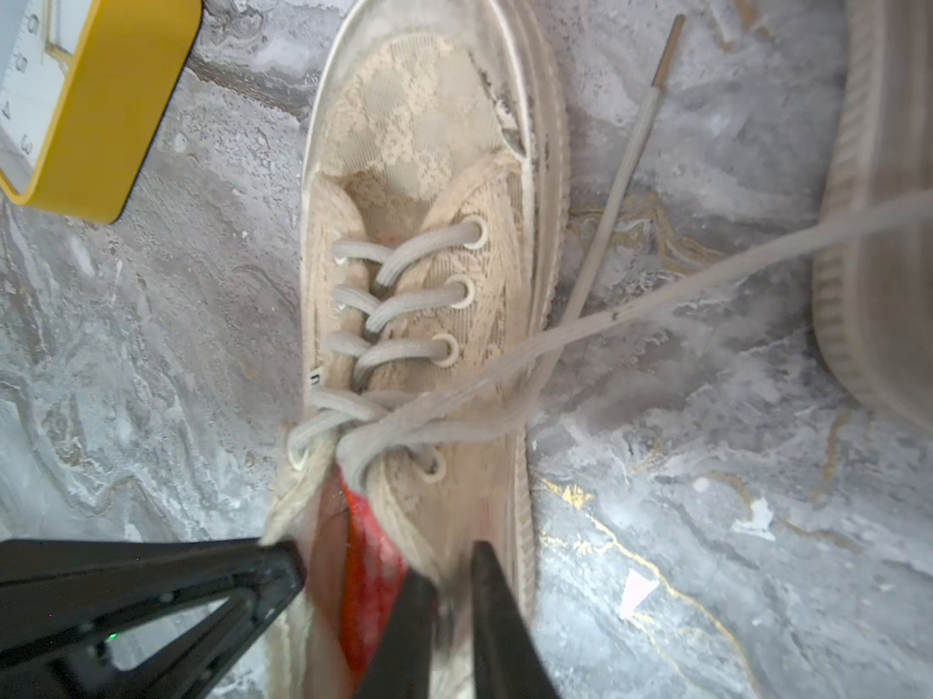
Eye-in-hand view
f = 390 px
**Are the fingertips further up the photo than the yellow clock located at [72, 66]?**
No

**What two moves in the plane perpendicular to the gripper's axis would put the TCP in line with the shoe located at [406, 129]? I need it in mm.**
Left by 17 millimetres, up by 89 millimetres

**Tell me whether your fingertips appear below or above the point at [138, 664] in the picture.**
Above

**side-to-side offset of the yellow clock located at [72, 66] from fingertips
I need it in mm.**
Left by 189 millimetres

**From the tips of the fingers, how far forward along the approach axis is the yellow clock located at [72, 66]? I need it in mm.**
Approx. 162 millimetres

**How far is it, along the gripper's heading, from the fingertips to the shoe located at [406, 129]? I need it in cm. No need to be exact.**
Approx. 8 centimetres

